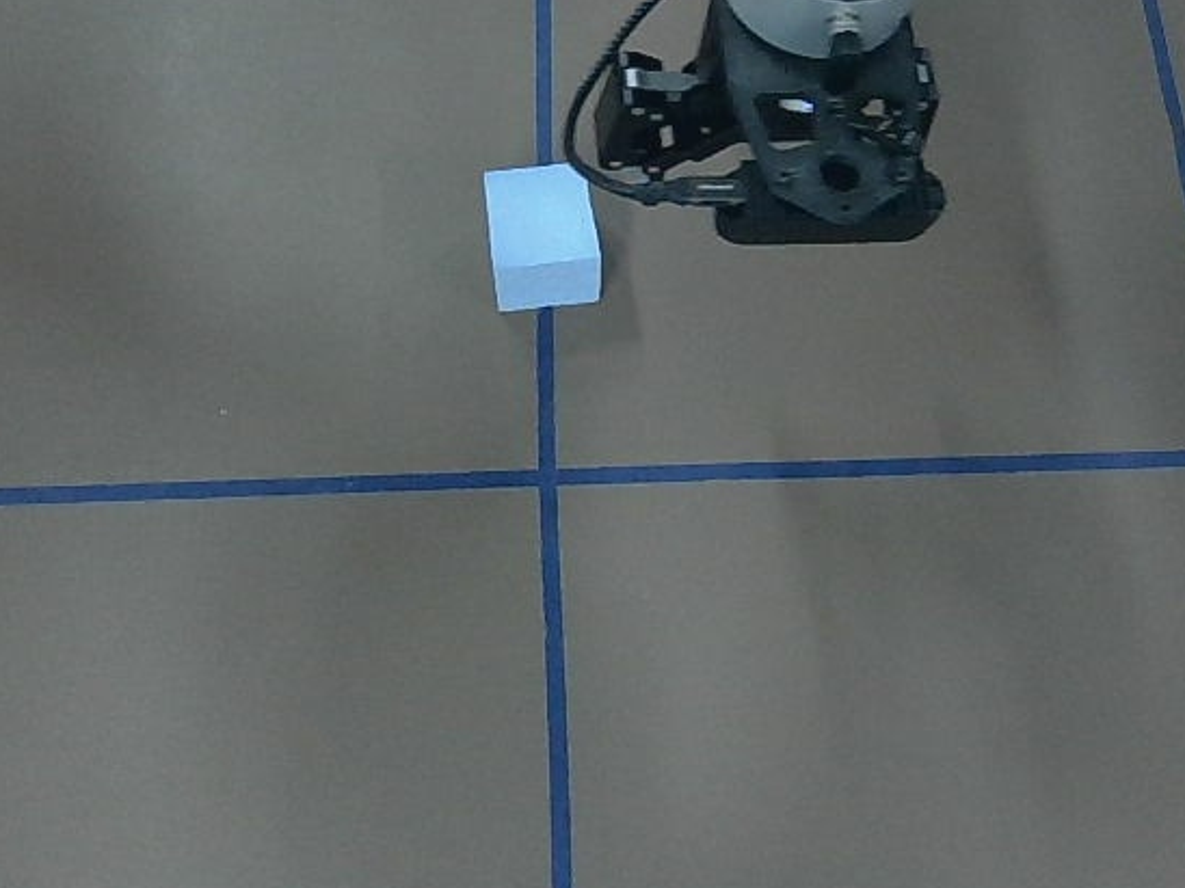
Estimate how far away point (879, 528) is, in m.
0.833
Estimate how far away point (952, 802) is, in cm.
77.5
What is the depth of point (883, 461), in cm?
84.9
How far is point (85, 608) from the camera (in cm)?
79.1
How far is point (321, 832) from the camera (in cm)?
75.2
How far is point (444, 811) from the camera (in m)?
0.760
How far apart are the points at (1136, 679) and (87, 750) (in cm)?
55.1
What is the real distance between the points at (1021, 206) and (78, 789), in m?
0.623
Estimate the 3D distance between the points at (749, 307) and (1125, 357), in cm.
22.4
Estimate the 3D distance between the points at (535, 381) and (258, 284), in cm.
17.4
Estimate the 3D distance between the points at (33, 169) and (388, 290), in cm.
22.8
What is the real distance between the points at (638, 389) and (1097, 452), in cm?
26.5
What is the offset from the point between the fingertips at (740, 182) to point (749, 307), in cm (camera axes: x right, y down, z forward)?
1.4, 6.3, 14.7
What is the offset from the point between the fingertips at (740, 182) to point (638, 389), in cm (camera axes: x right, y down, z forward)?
-5.1, 11.0, 12.0
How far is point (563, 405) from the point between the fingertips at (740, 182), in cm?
19.0
